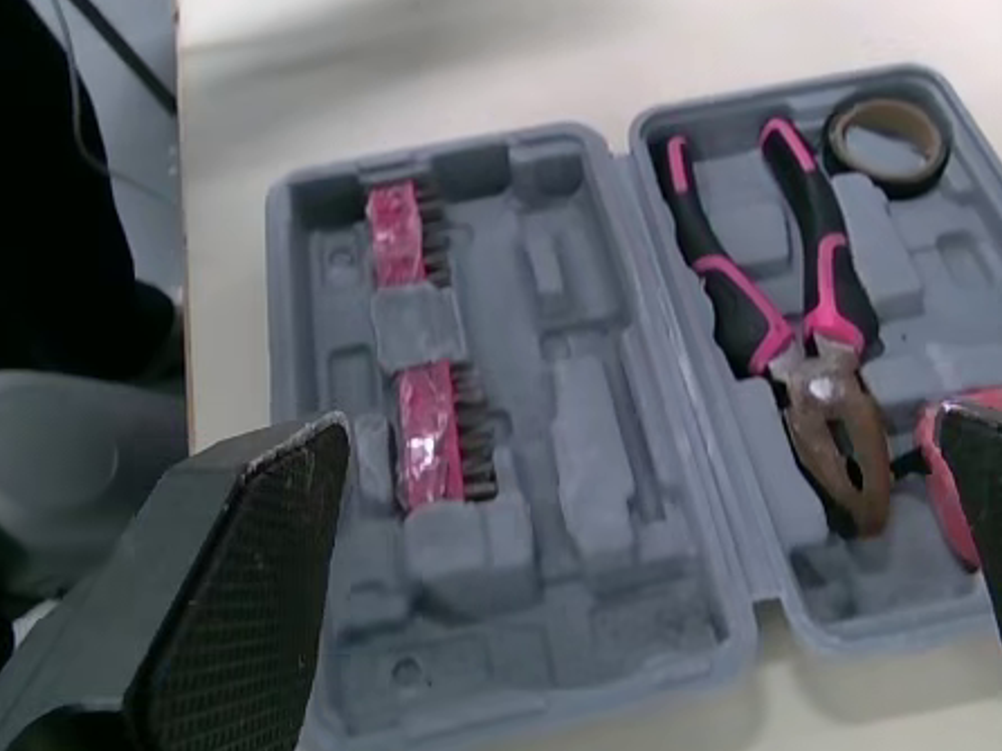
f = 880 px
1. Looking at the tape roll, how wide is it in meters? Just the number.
0.043
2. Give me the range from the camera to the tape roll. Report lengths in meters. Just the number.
0.320
